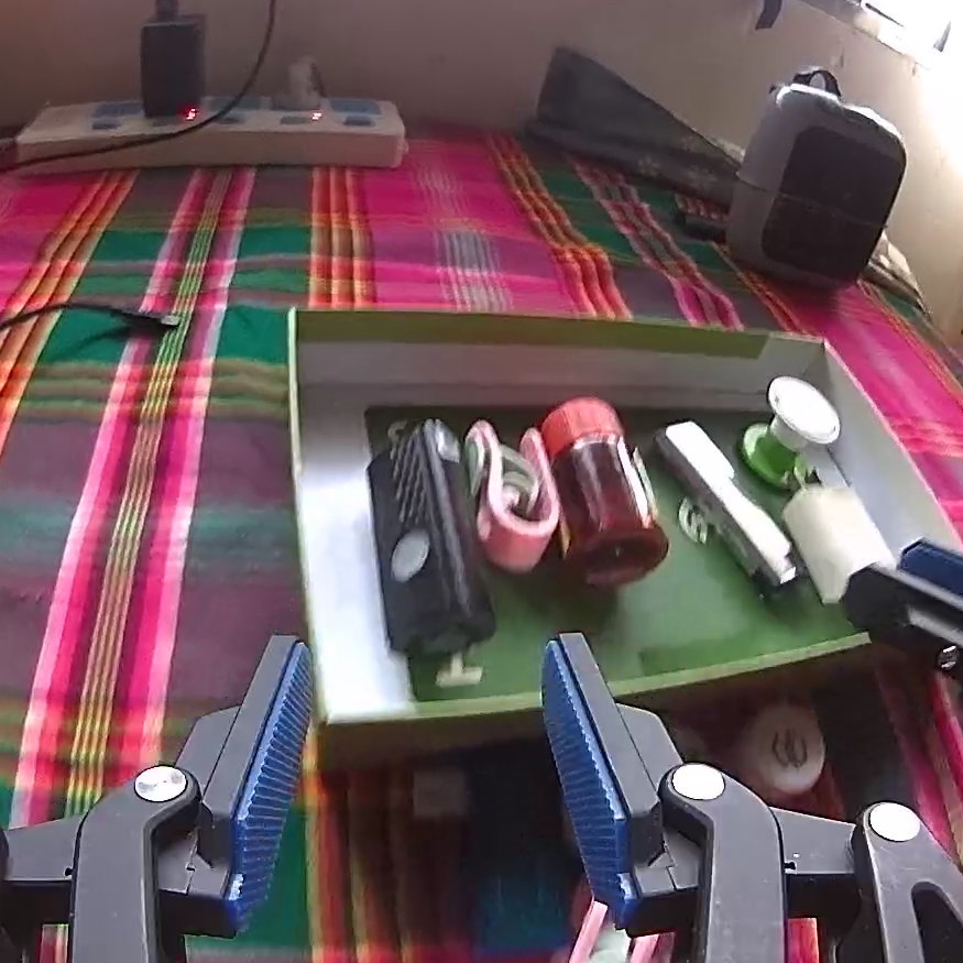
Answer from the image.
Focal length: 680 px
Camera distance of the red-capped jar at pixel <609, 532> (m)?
0.187 m
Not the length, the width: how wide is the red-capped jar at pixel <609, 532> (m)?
0.027 m
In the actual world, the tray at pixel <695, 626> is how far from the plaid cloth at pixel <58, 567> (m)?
0.199 m
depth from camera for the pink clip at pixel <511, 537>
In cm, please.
19.6 cm
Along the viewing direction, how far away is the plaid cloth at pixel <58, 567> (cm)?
18.3 cm
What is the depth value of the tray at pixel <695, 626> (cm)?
20.1 cm
